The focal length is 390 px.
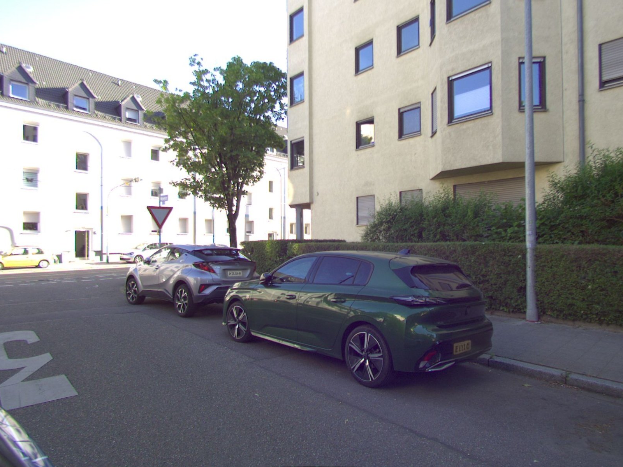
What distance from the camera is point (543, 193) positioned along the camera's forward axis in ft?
31.2

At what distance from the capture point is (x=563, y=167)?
9153 millimetres

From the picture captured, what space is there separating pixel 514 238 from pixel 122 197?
3114 cm

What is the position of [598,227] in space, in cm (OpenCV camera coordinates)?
(511, -10, 685)

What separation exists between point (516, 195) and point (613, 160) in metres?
3.15

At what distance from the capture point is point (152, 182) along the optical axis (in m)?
34.1

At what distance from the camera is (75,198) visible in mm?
29629

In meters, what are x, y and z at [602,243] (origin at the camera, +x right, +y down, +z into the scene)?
(5.21, 0.16, 6.89)

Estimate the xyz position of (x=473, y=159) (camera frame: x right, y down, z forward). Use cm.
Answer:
(411, -183, 982)

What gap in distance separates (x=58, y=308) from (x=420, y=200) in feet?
33.4

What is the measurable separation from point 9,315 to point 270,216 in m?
37.0

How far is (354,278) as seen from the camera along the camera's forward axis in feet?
14.7

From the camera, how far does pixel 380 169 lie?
43.9ft

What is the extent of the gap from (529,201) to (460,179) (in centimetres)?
335

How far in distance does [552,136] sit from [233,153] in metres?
14.4

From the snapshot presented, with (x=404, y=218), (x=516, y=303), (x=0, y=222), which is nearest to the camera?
(x=516, y=303)

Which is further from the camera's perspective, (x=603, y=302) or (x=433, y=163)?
(x=433, y=163)

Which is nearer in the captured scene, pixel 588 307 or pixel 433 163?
pixel 588 307

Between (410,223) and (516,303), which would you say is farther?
(410,223)

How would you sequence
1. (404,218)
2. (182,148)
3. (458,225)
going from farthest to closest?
(182,148)
(404,218)
(458,225)

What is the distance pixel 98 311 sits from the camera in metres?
9.05

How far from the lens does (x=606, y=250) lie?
5.96 metres

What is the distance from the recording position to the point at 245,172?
19.4 meters
